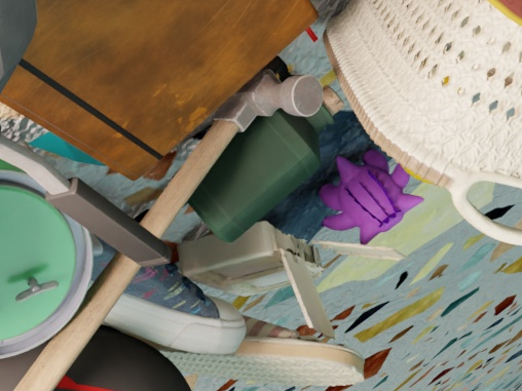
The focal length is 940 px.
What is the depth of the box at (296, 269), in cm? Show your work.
Opposite edges: (178, 245), (403, 257)
Actual size across the view ≈ 20.7 cm
Size in pixels = √((403 − 178)² + (257 − 245)²) = 225 px
Depth = focal length × actual size / size in pixels = 940 × 20.7 / 225 = 86.5 cm
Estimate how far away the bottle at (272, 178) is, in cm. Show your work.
Opposite edges: (201, 221), (339, 101)
Actual size across the view ≈ 13.3 cm
Size in pixels = √((339 − 201)² + (221 − 101)²) = 183 px
Depth = focal length × actual size / size in pixels = 940 × 13.3 / 183 = 68.3 cm
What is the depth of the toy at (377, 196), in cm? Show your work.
Opposite edges: (326, 227), (398, 164)
Actual size across the view ≈ 9.1 cm
Size in pixels = √((398 − 326)² + (227 − 164)²) = 96 px
Depth = focal length × actual size / size in pixels = 940 × 9.1 / 96 = 89.1 cm
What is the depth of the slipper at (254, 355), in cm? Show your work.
Opposite edges: (154, 346), (364, 376)
Actual size across the view ≈ 19.4 cm
Size in pixels = √((364 − 154)² + (376 − 346)²) = 212 px
Depth = focal length × actual size / size in pixels = 940 × 19.4 / 212 = 86.0 cm
